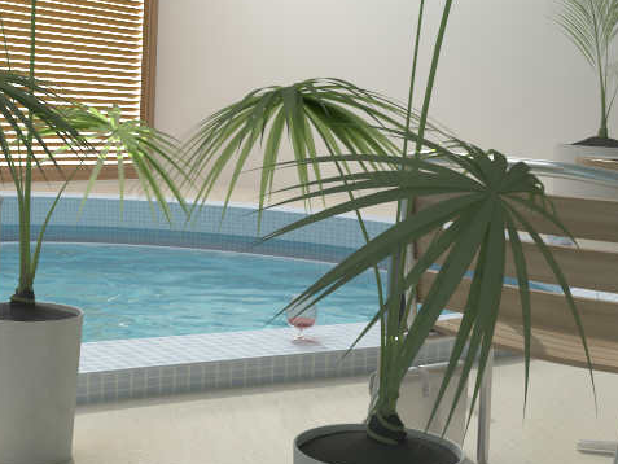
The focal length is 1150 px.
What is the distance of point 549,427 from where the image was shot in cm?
303

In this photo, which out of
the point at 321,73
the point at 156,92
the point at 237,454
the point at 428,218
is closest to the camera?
the point at 428,218

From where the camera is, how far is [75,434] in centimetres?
271

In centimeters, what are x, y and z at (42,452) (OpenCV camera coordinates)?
(-57, 47, 245)

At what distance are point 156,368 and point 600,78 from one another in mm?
6049

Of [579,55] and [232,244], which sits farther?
[579,55]

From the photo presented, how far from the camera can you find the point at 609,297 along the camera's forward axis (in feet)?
16.0

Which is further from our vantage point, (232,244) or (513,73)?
(513,73)

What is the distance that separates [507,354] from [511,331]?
154 cm

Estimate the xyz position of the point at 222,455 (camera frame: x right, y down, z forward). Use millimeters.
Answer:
(-199, 513, 2617)

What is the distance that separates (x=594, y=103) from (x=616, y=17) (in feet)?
3.39

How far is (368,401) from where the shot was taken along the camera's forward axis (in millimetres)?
3193

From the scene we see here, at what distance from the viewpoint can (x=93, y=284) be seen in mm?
6513

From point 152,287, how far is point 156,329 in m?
1.24

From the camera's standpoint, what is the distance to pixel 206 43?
11.3 metres

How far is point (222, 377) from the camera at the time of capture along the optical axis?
3245mm

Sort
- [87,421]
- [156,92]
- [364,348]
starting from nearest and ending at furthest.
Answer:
[87,421], [364,348], [156,92]

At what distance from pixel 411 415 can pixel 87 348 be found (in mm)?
1118

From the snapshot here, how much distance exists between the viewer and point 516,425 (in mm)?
3021

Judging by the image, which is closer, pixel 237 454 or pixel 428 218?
pixel 428 218

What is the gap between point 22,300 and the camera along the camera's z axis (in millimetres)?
2479

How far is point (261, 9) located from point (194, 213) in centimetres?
333

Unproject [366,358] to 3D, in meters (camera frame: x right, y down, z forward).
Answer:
(0.18, 0.39, 3.53)
